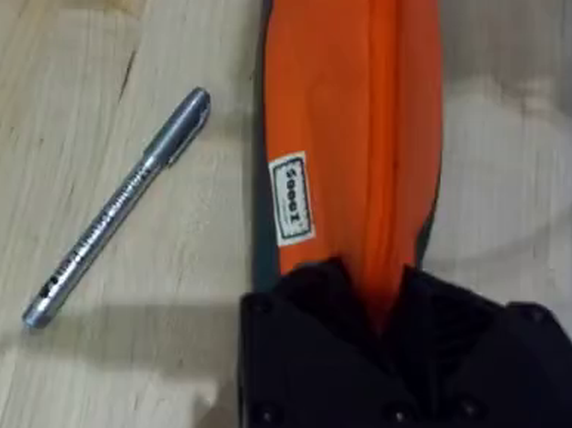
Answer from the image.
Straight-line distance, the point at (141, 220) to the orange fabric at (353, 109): 4.9 in.
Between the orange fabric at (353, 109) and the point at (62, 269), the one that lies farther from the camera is the point at (62, 269).
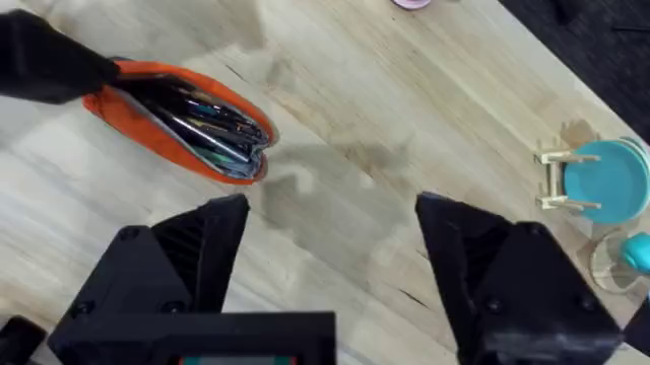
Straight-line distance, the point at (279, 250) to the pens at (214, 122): 7.6 in.
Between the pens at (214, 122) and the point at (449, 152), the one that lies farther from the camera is the point at (449, 152).
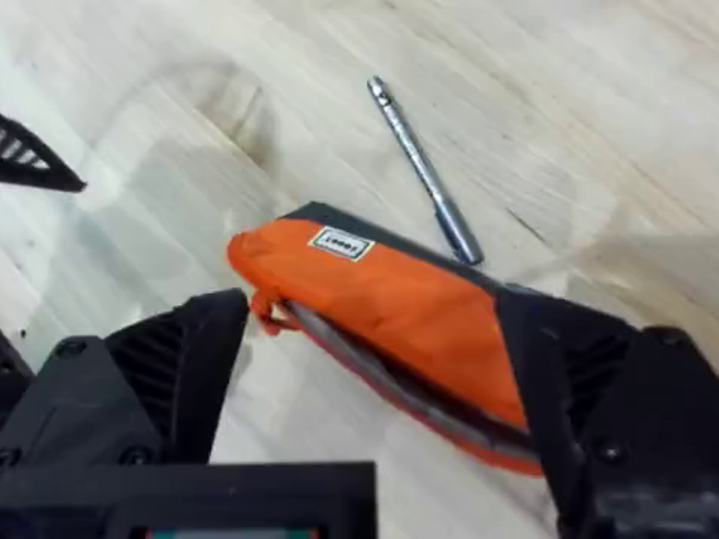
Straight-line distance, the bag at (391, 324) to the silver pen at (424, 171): 4.8 in.
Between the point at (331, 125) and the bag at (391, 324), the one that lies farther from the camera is the point at (331, 125).
